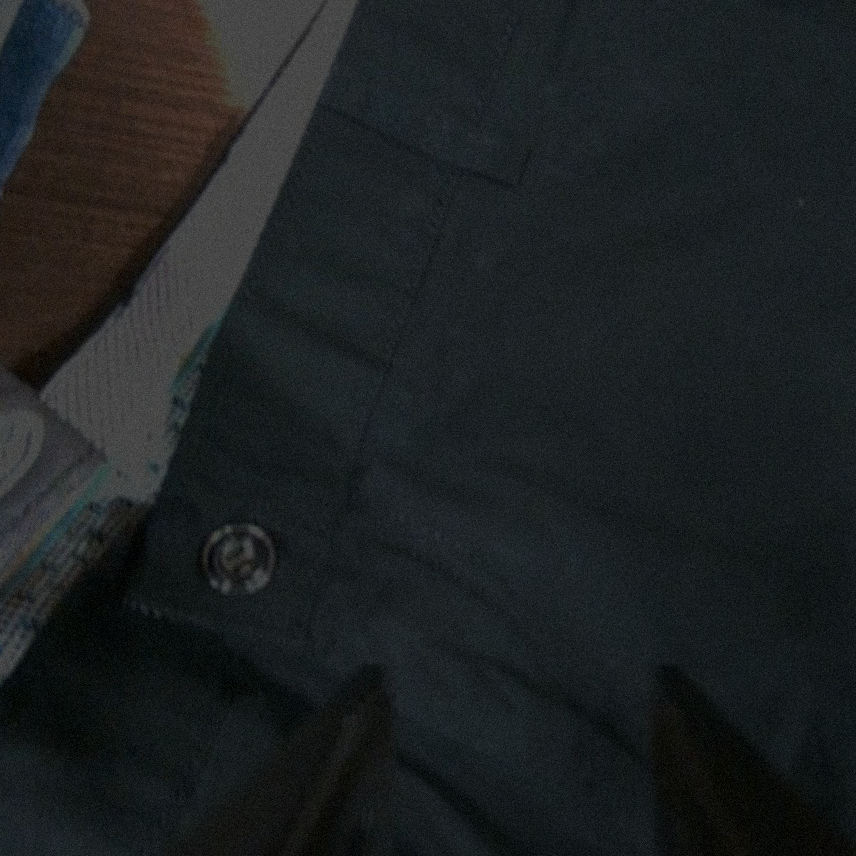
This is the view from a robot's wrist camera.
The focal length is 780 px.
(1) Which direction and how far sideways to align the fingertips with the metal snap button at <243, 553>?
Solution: 6.6 cm left
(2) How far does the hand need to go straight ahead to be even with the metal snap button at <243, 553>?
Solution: 7.9 cm
